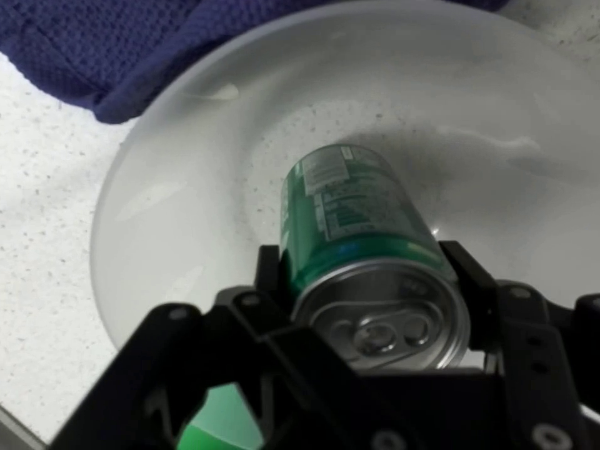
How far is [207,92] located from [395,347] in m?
0.12

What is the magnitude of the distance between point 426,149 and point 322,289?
5.17 inches

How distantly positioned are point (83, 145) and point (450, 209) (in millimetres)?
198

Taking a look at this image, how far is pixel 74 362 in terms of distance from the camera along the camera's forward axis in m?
0.31

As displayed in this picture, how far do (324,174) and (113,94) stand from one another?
83mm

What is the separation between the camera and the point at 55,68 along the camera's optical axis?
203 millimetres

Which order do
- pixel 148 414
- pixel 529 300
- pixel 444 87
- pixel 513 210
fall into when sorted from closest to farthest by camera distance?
pixel 148 414, pixel 529 300, pixel 444 87, pixel 513 210

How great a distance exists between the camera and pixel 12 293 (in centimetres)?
27.7

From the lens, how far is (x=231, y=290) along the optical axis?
129mm

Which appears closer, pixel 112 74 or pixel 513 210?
pixel 112 74

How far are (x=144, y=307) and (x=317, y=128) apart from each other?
4.67 inches

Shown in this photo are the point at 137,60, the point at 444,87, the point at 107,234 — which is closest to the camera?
the point at 107,234

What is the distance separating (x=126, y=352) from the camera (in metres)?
0.10

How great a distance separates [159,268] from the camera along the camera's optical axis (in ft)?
0.69

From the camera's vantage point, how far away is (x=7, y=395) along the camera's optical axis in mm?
322

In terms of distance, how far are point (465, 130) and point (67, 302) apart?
0.830 ft

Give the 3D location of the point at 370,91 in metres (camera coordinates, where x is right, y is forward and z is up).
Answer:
(0.034, 0.220, 0.064)

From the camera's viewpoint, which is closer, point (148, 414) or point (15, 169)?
point (148, 414)

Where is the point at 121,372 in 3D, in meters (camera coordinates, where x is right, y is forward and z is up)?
(-0.037, 0.093, -0.030)

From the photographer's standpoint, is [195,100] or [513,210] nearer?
[195,100]

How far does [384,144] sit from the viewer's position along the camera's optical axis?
23.4 centimetres

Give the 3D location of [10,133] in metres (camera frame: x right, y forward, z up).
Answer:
(-0.149, 0.226, 0.047)

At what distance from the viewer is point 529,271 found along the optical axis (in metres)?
0.24
